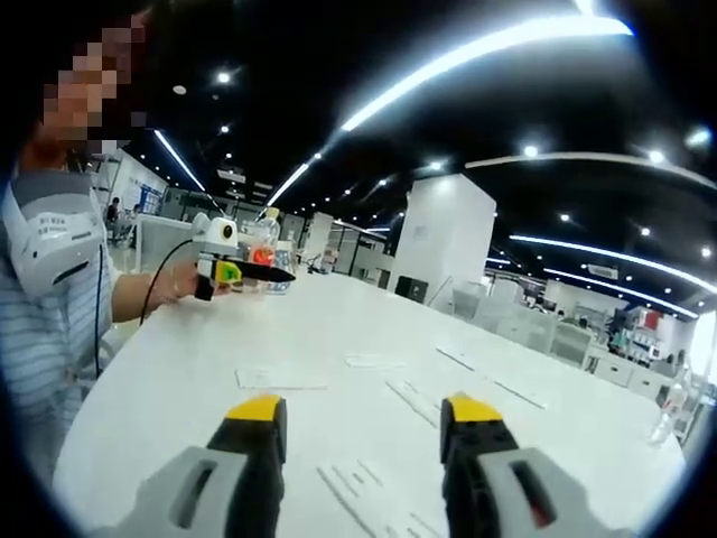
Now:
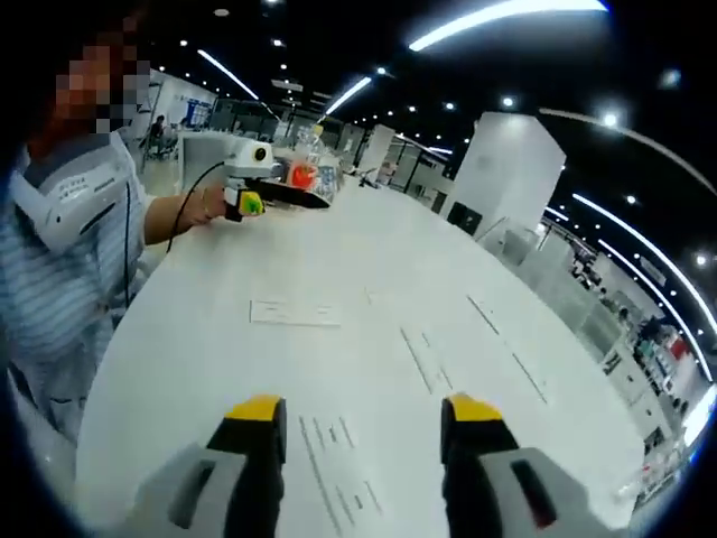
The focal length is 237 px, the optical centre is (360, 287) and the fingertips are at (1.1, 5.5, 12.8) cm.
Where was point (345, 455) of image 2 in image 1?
[378, 495]
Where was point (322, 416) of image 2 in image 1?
[339, 463]
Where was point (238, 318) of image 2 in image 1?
[224, 385]
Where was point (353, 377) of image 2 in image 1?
[356, 425]
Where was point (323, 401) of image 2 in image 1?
[332, 451]
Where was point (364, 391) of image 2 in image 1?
[372, 435]
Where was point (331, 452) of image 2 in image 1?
[362, 494]
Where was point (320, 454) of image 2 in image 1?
[352, 498]
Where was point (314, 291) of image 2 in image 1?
[295, 359]
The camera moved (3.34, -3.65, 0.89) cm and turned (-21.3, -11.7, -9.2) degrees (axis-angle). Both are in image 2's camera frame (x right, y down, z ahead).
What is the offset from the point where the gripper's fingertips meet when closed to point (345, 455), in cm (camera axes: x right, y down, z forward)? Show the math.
Match in image 1: (378, 495)
Lens distortion: too large to triangulate
Depth: about 15.2 cm
Right of the camera: about -1.2 cm
Down from the camera: about 13.3 cm
Offset = (right, down, depth) - fingertips = (-1.2, 13.3, 15.2) - (1.1, 5.5, 12.8) = (-2.3, 7.8, 2.4) cm
Between the fingers? no
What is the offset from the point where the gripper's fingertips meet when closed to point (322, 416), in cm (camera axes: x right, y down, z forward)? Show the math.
Match in image 1: (339, 463)
Lens distortion: too large to triangulate
Depth: about 17.6 cm
Right of the camera: about -3.2 cm
Down from the camera: about 10.8 cm
Offset = (right, down, depth) - fingertips = (-3.2, 10.8, 17.6) - (1.1, 5.5, 12.8) = (-4.3, 5.3, 4.8) cm
Between the fingers? no
